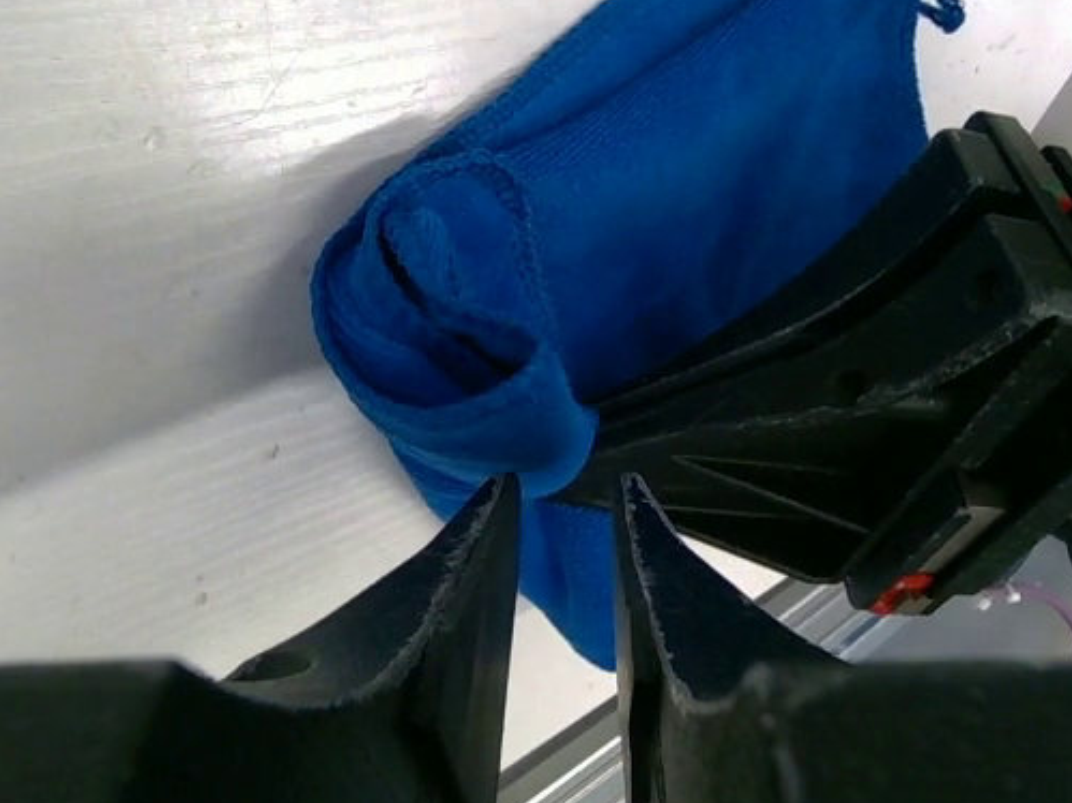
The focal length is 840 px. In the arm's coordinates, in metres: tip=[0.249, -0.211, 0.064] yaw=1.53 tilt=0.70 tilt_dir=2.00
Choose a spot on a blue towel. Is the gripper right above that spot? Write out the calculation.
Blue towel: pixel (720, 119)
Going straight down, the gripper lands at: (425, 349)
Gap right in the picture ≈ 0.078 m
Gap up in the picture ≈ 0.039 m
Picture right, in the arm's axes = (cos(yaw), sin(yaw)) = (cos(1.53), sin(1.53)) = (0.041, 0.999)
Picture up, in the arm's axes = (-sin(yaw), cos(yaw)) = (-0.999, 0.041)
Move = gap right × picture right + gap up × picture up = 0.078 × (0.041, 0.999) + 0.039 × (-0.999, 0.041) = (-0.036, 0.080) m
New position = tip + move = (0.249, -0.211) + (-0.036, 0.080) = (0.213, -0.131) m
Length of the move = √((-0.036)² + 0.080²) = 0.088 m
Lined up (within 0.02 m)? 0.088 ≥ 0.02, so no
